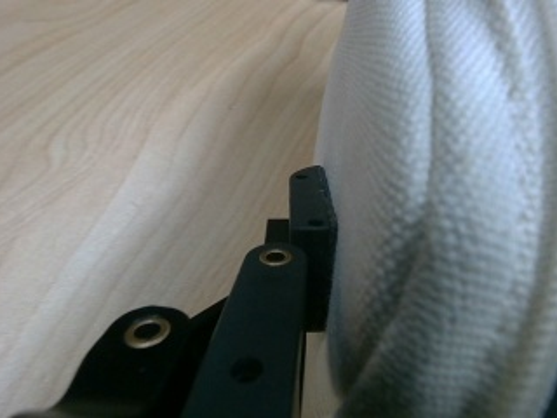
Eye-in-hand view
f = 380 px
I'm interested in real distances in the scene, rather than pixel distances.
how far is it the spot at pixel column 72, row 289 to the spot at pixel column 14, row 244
~3.0 centimetres

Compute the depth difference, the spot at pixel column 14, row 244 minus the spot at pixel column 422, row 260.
~9.8 centimetres

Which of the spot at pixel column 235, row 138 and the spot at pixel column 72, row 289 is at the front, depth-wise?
The spot at pixel column 72, row 289

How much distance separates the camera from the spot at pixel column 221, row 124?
~21.3 centimetres

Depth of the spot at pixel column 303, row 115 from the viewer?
~23.1 centimetres

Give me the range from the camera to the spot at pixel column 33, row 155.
~18.0 centimetres

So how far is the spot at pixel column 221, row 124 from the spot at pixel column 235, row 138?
~1.2 centimetres

